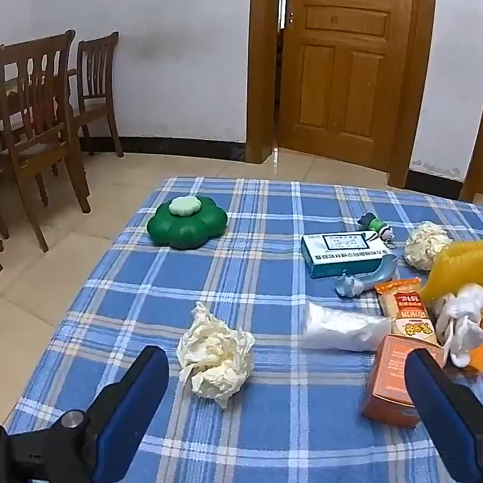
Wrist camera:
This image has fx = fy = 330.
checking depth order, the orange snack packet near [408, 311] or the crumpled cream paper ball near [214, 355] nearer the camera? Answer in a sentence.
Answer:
Looking at the orange snack packet near [408, 311] and the crumpled cream paper ball near [214, 355], what sits nearer the lens is the crumpled cream paper ball.
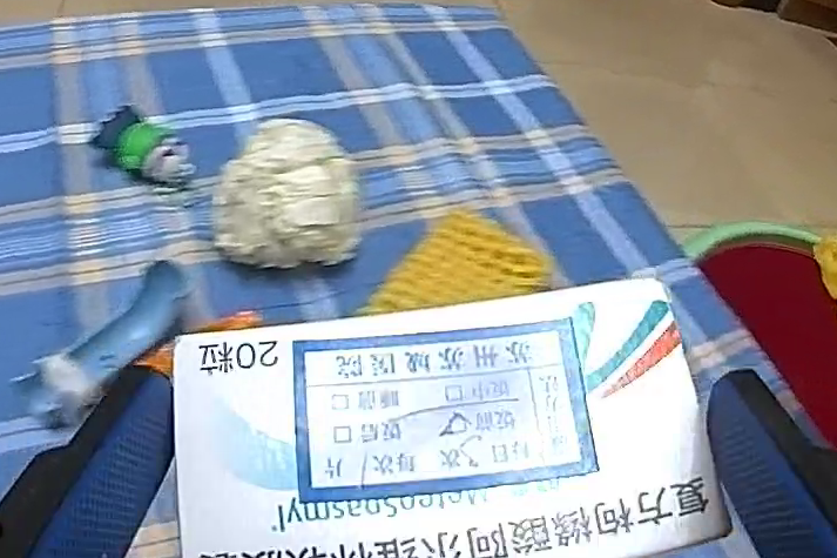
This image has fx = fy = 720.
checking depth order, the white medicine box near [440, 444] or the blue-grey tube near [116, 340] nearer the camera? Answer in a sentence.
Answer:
Looking at the white medicine box near [440, 444] and the blue-grey tube near [116, 340], what sits nearer the lens is the white medicine box.
